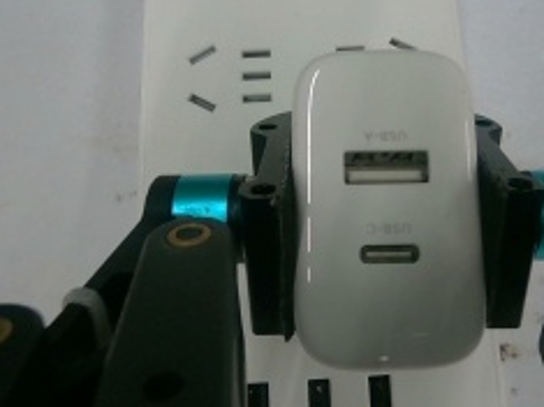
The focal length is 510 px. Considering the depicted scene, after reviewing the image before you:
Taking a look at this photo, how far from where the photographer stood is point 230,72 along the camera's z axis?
133 millimetres

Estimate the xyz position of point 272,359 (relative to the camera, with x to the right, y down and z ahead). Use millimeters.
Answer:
(0, 36, 119)

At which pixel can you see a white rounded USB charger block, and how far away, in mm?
(385, 206), 89 mm

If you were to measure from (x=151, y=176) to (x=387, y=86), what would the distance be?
6.6cm

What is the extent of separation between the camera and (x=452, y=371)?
11.3 centimetres

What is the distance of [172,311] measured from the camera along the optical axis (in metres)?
0.063

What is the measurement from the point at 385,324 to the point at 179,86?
3.23 inches

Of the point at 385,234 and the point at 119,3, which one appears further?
the point at 119,3

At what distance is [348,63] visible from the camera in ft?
0.307

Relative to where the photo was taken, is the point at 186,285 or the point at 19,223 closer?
the point at 186,285

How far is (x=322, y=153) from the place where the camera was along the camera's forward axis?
92 millimetres

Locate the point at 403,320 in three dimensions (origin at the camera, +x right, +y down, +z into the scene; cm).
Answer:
(2.4, 2.1, 8.8)

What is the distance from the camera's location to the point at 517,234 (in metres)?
0.079

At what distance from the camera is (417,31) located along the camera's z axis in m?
0.131

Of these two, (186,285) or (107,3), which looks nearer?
(186,285)

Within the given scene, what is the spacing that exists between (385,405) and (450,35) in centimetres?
9.5

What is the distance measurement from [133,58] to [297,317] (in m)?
0.115

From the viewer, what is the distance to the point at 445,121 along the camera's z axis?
0.090 m
